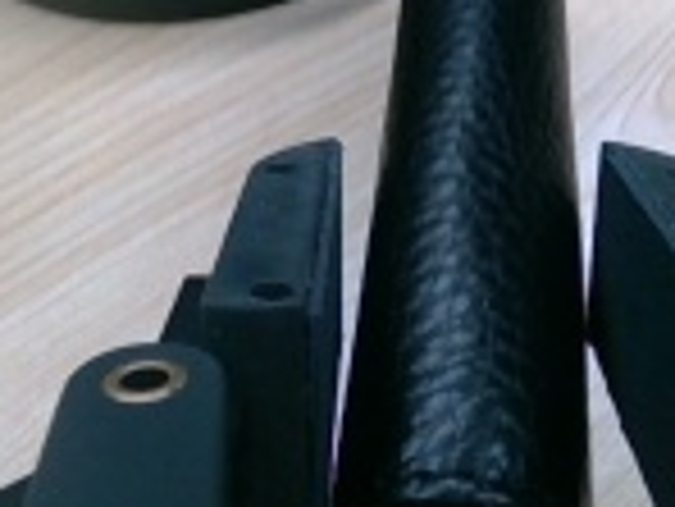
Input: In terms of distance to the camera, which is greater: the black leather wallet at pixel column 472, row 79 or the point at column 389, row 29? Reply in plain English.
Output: Depth comparison of the black leather wallet at pixel column 472, row 79 and the point at column 389, row 29: the farther is the point at column 389, row 29.
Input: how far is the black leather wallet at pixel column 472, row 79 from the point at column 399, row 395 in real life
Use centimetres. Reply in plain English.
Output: The direct distance between the point at column 399, row 395 and the black leather wallet at pixel column 472, row 79 works out to 4.3 cm.
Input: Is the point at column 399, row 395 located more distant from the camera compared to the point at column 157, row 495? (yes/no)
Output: Yes.
